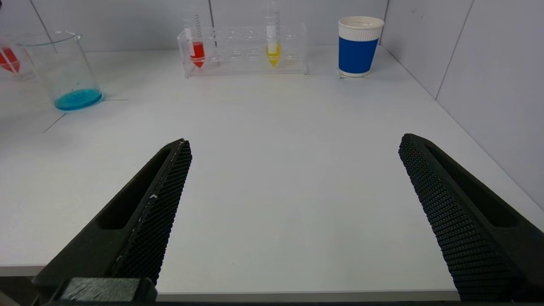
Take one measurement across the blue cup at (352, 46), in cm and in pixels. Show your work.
True size ≈ 6.4 cm
Opposite edges: (339, 46), (376, 47)
Size in pixels = √((376 − 339)² + (47 − 46)²) = 37 px
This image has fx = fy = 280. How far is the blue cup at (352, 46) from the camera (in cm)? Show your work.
Distance = focal length × true size ÷ size in pixels = 280 × 6.4 ÷ 37 = 48.4 cm
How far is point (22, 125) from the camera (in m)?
0.410
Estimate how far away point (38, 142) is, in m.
0.374
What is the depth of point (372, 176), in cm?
30.4
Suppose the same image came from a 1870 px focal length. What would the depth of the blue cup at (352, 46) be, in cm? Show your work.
Distance = focal length × true size ÷ size in pixels = 1870 × 6.4 ÷ 37 = 323.5 cm
